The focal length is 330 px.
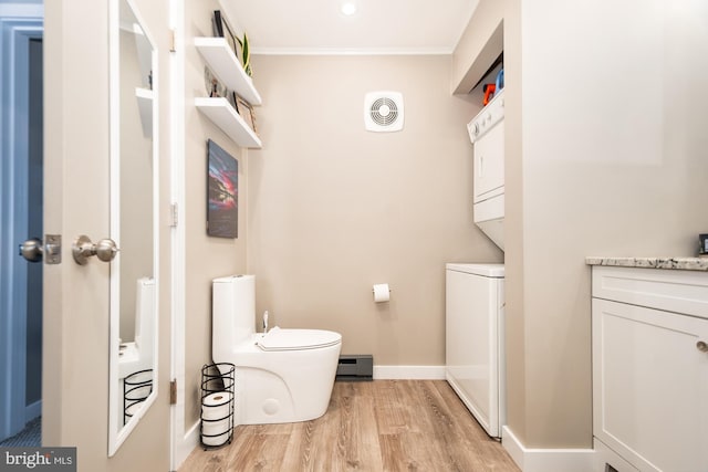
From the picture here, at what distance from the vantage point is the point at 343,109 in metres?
2.55

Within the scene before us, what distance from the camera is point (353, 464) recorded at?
58.2 inches

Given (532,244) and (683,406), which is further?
(532,244)

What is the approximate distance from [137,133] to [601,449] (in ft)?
7.17

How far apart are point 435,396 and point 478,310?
770 mm

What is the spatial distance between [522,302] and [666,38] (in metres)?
1.34

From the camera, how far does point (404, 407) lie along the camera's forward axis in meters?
2.03

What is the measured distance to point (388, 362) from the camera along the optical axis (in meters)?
2.51

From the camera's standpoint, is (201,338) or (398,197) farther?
(398,197)

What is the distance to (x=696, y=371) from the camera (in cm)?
103

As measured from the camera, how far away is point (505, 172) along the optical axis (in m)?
1.69

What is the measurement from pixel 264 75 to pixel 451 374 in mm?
2601

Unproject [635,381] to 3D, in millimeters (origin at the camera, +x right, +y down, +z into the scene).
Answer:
(1049, 544, 1233)

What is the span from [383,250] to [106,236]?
1.88 m

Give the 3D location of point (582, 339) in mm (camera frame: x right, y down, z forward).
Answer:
(1002, 456, 1452)

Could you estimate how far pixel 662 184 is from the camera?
147 cm

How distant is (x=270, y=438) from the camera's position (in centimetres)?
171

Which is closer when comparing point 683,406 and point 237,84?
point 683,406

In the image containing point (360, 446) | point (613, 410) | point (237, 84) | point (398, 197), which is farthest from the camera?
point (398, 197)

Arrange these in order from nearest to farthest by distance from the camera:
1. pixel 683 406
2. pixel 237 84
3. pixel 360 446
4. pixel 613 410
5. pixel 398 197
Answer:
pixel 683 406
pixel 613 410
pixel 360 446
pixel 237 84
pixel 398 197

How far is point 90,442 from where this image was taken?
80 cm

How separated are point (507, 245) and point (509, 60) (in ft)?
2.95

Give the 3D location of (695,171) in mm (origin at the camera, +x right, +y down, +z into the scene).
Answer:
(1520, -286, 1475)
